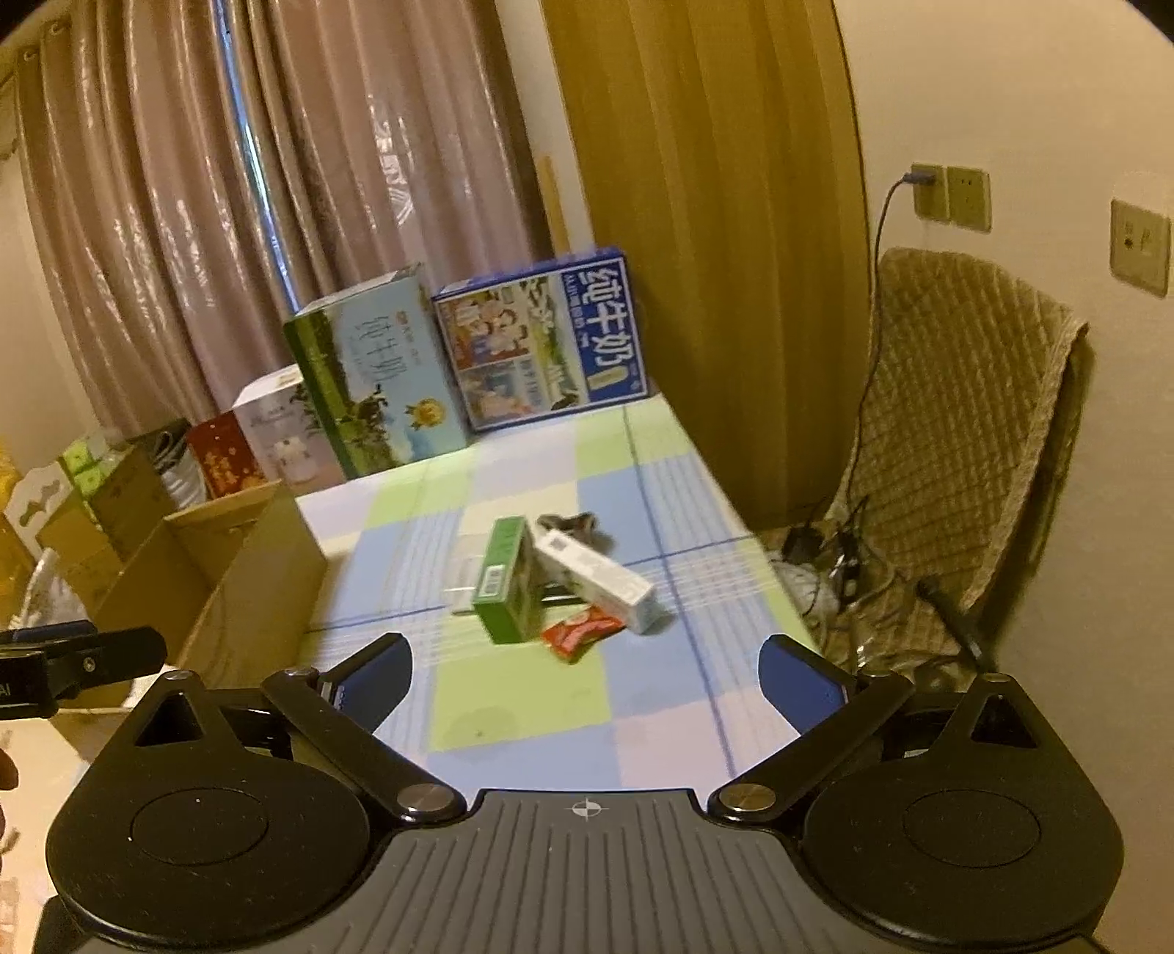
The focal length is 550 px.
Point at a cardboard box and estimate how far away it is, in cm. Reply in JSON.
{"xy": [368, 352], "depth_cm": 70.7}
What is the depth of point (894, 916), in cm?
3.5
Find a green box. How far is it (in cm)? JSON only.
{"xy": [507, 601], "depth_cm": 45.5}
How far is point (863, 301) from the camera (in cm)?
89.0
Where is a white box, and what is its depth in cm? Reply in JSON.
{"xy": [572, 564], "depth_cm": 48.3}
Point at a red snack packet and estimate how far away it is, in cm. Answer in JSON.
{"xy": [593, 624], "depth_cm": 46.5}
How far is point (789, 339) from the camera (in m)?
0.916
